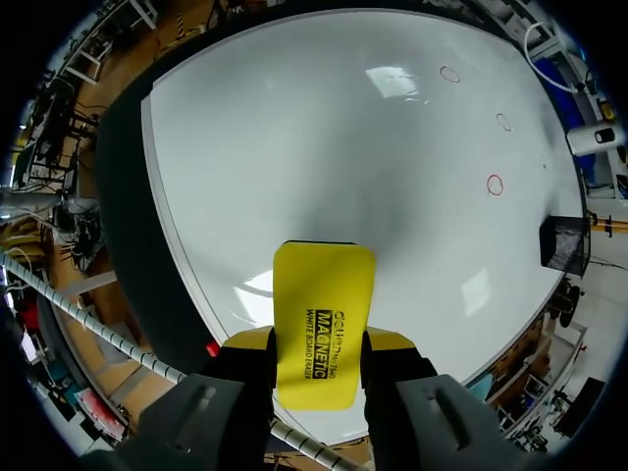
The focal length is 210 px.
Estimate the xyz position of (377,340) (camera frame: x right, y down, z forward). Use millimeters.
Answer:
(26, 46, 83)

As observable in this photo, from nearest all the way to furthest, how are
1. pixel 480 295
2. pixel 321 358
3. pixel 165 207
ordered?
pixel 321 358
pixel 165 207
pixel 480 295

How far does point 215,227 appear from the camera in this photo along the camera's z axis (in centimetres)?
17.0

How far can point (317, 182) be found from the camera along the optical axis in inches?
6.70

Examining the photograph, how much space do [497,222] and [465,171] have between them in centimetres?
7.7

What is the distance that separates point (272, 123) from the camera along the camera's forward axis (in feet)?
0.54

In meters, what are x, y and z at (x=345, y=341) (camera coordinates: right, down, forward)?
(0.013, 0.048, 0.090)

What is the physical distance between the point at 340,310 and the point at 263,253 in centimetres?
10.4

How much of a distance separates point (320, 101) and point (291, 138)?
4.9 centimetres

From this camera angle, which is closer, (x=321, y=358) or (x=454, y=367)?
(x=321, y=358)

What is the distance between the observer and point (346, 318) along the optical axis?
0.09 meters

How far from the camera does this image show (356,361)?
9.0 centimetres

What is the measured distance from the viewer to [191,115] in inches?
6.25

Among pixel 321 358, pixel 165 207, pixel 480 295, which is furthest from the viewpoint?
pixel 480 295

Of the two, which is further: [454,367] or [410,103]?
[454,367]

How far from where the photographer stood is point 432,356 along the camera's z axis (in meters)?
0.19

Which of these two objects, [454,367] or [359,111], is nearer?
[359,111]

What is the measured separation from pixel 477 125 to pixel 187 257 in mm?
361

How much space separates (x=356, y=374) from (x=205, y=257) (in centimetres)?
15.9

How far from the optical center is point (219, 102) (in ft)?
0.52

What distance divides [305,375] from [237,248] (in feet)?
0.40

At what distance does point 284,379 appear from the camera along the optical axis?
0.294 ft

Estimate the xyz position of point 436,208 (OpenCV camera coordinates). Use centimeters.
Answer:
(11.3, -3.1, 17.6)
